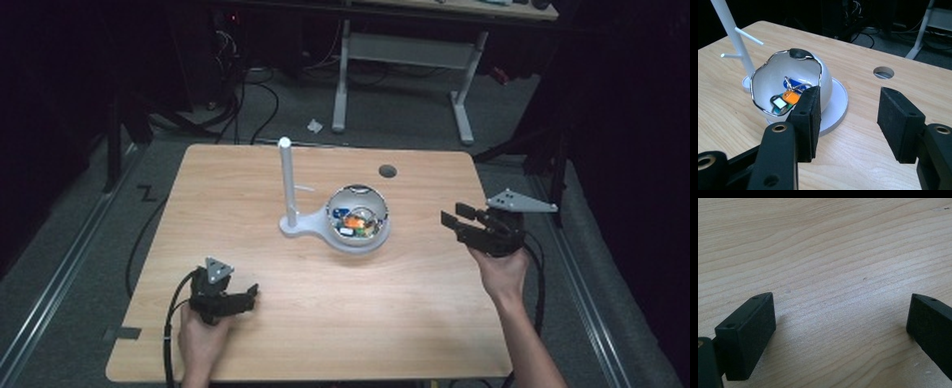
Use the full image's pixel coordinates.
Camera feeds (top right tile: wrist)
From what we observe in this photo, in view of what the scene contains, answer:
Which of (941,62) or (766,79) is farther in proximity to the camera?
(941,62)

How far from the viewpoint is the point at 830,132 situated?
0.307m

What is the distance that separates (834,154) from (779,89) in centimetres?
16.6

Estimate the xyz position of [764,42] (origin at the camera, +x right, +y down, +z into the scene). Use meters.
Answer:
(-0.193, -0.169, 0.564)

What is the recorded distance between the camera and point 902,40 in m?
1.722

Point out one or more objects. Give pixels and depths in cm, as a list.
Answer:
- bowl [827,84]: 26.9 cm
- keys [787,96]: 32.1 cm
- post [730,27]: 31.5 cm

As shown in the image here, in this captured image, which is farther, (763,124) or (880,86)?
(880,86)

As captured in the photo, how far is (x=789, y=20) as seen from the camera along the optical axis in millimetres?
1552

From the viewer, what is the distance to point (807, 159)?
8.2cm

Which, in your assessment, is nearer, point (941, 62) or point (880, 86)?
point (880, 86)

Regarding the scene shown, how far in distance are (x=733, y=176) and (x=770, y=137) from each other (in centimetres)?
1.8

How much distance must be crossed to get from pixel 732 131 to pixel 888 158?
0.922ft

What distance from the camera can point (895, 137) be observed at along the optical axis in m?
0.082

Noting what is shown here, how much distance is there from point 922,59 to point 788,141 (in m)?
1.726

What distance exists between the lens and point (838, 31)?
1.643 metres

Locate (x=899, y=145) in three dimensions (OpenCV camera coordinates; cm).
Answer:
(3.5, 2.4, 7.8)

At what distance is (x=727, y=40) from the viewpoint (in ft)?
1.953

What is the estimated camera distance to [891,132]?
0.088 m
